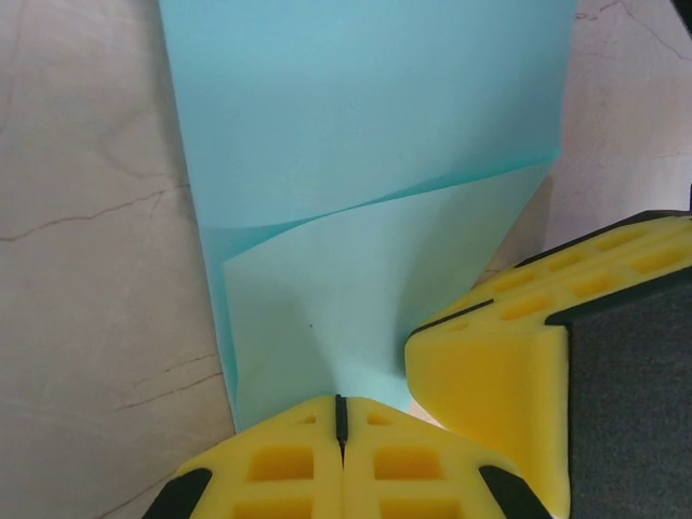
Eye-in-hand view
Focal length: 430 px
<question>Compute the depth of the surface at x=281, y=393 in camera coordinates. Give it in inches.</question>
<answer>around 3.4 in</answer>
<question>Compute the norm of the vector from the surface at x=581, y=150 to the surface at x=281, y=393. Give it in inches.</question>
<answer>around 4.3 in</answer>
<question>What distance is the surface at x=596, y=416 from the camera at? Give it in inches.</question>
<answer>around 2.6 in</answer>
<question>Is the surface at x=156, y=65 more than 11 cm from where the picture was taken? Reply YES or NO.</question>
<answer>NO</answer>
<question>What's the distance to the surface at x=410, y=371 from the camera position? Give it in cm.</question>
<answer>around 9.9 cm</answer>
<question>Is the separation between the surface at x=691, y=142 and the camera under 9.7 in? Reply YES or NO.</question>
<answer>YES</answer>
